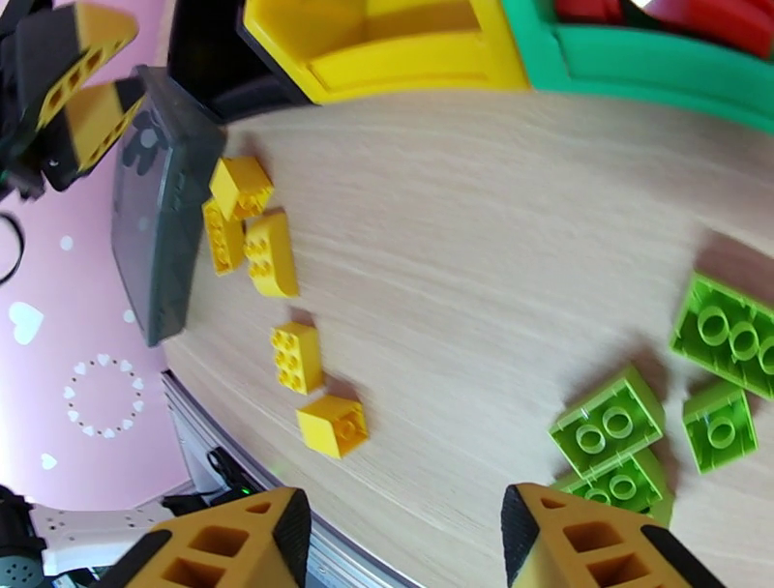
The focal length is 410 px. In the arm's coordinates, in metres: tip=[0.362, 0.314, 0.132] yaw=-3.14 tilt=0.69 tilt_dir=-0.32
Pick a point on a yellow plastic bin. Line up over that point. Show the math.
Yellow plastic bin: pixel (318, 44)
Spot straight below the gripper: (562, 351)
Gap right in the picture ≈ -0.115 m
Gap up in the picture ≈ 0.154 m
Picture right, in the arm's axes = (cos(yaw), sin(yaw)) = (cos(-3.14), sin(-3.14)) = (-1.000, -0.002)
Picture up, in the arm's axes = (-sin(yaw), cos(yaw)) = (0.002, -1.000)
Move = gap right × picture right + gap up × picture up = -0.115 × (-1.000, -0.002) + 0.154 × (0.002, -1.000) = (0.115, -0.154) m
New position = tip + move = (0.362, 0.314) + (0.115, -0.154) = (0.477, 0.160) m
Distance to move = √(0.115² + (-0.154)²) = 0.192 m
Lined up to begin with (within 0.02 m)? 0.192 ≥ 0.02, so no
